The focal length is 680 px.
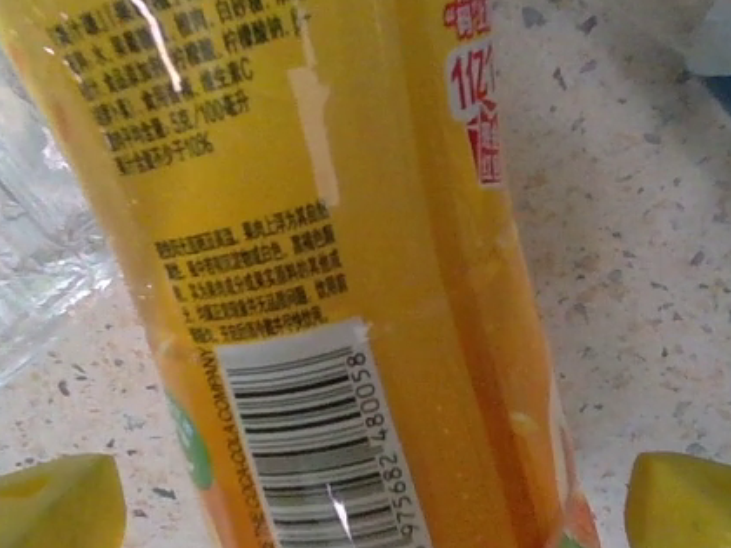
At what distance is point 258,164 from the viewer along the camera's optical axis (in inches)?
2.66

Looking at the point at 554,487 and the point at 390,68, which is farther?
the point at 554,487

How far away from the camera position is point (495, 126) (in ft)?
0.278

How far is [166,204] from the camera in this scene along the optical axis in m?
0.071

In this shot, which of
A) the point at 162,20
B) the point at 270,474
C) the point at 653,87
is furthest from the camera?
the point at 653,87

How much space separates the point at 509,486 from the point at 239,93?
58mm

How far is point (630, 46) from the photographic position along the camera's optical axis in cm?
11.8

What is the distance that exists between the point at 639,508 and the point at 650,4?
0.082 m

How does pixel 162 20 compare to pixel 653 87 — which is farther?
pixel 653 87

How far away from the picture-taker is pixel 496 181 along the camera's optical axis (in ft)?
0.280

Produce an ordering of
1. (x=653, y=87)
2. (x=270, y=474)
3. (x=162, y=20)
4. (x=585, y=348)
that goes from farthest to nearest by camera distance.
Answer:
1. (x=585, y=348)
2. (x=653, y=87)
3. (x=270, y=474)
4. (x=162, y=20)

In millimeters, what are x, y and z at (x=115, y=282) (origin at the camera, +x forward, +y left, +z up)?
(140, 51, -2)

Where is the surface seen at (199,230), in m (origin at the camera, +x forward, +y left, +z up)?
(0.071, 0.017, 0.005)

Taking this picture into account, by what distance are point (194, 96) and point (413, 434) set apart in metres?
0.045

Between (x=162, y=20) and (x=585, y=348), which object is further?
(x=585, y=348)

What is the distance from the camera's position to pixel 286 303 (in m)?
0.073

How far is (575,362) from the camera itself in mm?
142

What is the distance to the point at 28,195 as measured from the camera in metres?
0.134

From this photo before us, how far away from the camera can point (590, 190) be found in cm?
12.8

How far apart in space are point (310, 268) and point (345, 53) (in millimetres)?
22

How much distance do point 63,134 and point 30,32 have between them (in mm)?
11

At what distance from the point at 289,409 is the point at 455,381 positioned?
0.064 ft

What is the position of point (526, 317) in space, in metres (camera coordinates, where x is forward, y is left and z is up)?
(0.093, -0.022, -0.006)
